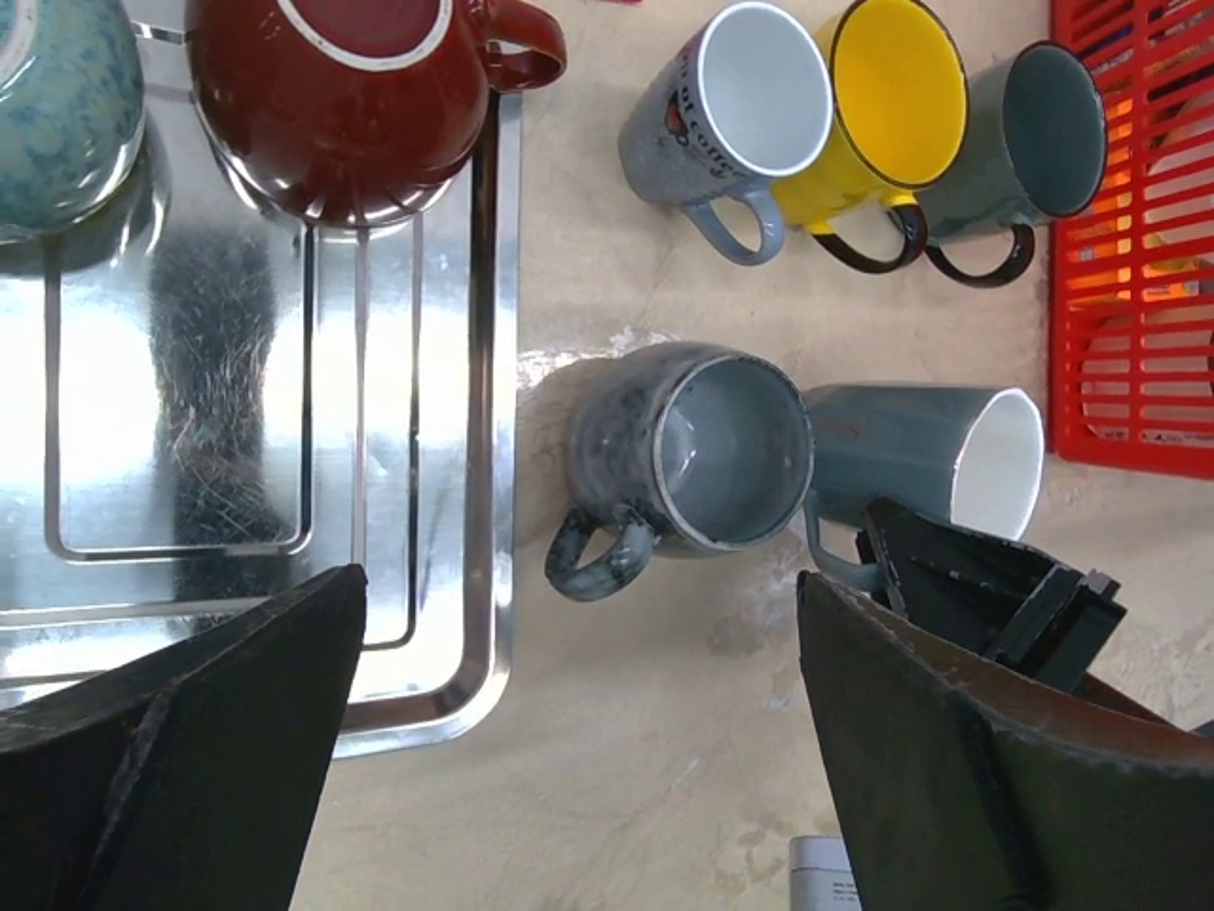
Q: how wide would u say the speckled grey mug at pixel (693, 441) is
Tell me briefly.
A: 4.1 inches wide.
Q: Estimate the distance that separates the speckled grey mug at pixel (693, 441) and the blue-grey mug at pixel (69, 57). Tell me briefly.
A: Approximately 10.8 inches.
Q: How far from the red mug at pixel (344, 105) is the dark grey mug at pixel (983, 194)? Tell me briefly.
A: Approximately 12.6 inches.
